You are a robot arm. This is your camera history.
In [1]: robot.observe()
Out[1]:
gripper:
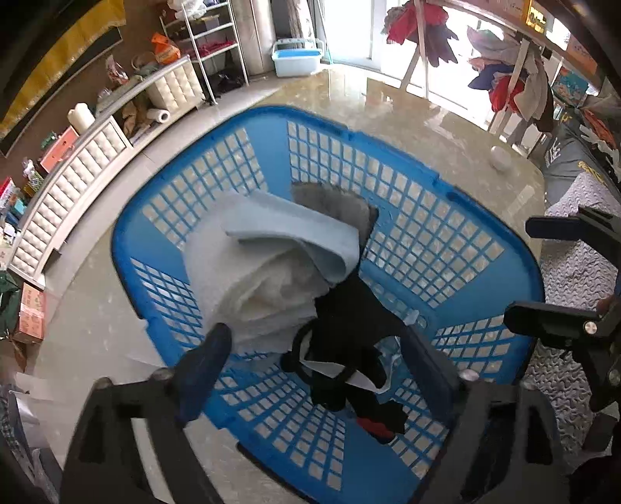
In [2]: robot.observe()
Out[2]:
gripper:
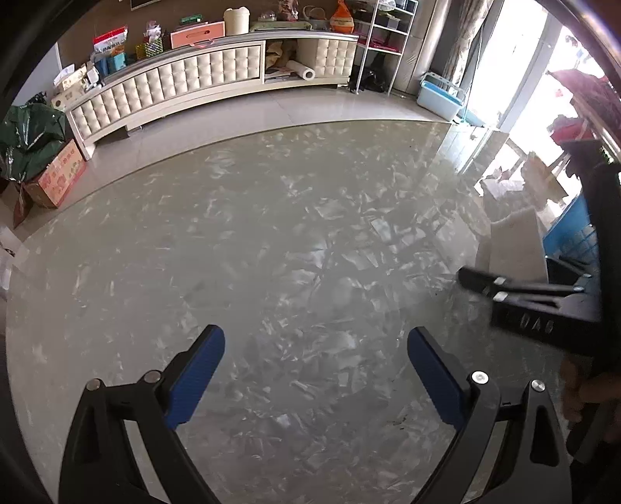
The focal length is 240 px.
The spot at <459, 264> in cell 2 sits 0.172 m from the camera.
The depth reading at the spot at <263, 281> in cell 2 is 0.149 m.
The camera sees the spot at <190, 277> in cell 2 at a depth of 0.144 m.
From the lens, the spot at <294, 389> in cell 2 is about 0.120 m away.
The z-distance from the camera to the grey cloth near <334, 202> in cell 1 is 0.185 m.
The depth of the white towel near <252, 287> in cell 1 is 0.112 m.
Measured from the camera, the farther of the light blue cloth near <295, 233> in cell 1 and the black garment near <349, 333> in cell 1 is the black garment.
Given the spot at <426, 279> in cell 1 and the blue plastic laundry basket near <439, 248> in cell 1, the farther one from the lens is the spot at <426, 279> in cell 1.
